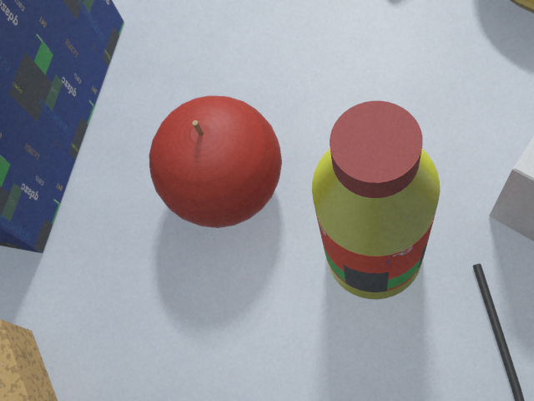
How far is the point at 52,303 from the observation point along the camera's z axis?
0.33 m

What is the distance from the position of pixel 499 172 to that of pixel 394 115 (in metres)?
0.14

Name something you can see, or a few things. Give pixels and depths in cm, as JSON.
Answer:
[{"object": "bottle", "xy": [375, 200], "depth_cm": 21.3}]

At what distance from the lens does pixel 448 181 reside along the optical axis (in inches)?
12.79

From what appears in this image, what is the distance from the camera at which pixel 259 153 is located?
0.29 m

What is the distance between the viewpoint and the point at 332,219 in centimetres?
23.1

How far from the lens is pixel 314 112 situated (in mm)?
352

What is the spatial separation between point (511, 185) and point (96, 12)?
0.25 metres

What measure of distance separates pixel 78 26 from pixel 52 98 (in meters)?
0.05

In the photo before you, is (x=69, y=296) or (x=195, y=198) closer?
(x=195, y=198)

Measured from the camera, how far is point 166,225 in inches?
13.40

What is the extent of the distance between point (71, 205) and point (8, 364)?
9.7 centimetres

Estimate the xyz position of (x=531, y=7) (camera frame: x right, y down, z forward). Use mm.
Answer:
(139, -101, 327)

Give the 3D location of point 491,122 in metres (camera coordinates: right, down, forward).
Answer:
(0.120, -0.042, 0.334)

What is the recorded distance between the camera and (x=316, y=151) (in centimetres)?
34.3

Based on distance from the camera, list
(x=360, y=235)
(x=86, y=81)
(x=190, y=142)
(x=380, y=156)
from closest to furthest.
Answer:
(x=380, y=156) < (x=360, y=235) < (x=190, y=142) < (x=86, y=81)

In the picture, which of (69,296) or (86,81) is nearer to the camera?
(69,296)

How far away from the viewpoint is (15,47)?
0.30 m
